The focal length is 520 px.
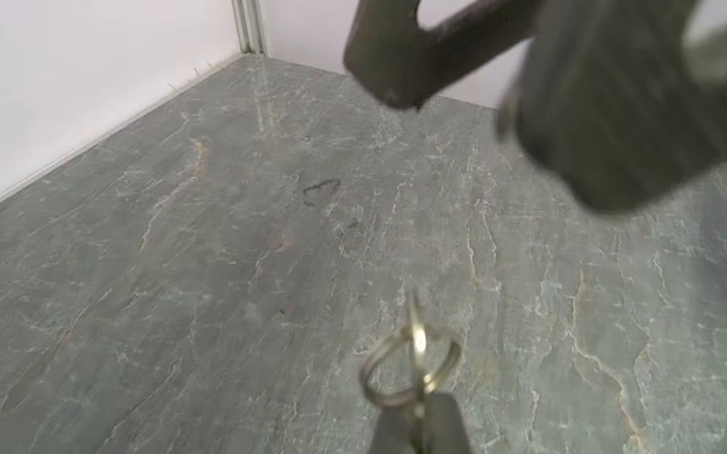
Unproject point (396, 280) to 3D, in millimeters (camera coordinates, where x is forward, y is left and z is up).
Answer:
(463, -31, -40)

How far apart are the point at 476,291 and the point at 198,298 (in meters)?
0.232

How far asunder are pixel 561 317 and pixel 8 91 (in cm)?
60.4

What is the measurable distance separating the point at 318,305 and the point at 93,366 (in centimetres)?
16.8

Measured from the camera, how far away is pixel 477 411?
1.233 ft

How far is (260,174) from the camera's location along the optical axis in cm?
58.5

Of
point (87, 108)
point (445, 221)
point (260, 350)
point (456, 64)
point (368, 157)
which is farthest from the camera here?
point (87, 108)

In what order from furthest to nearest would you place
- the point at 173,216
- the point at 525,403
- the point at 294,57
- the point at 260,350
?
the point at 294,57 > the point at 173,216 > the point at 260,350 > the point at 525,403

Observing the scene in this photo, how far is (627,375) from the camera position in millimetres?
383

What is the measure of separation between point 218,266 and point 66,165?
0.866ft

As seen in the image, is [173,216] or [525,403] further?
[173,216]

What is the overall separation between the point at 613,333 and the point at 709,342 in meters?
0.070

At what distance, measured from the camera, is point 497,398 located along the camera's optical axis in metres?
0.381

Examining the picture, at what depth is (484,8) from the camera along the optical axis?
3.64 inches

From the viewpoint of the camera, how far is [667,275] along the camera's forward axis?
1.449ft

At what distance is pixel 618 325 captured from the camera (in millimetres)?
412

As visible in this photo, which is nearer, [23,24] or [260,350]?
[260,350]

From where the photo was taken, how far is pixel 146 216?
1.804 ft

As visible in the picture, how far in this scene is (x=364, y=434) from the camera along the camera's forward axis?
0.374 m

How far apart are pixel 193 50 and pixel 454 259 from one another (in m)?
0.536

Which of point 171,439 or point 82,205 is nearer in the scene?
point 171,439

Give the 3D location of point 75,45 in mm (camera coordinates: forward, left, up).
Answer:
(632, 342, 206)

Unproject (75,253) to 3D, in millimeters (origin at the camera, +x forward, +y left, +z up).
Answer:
(518, 262, -18)
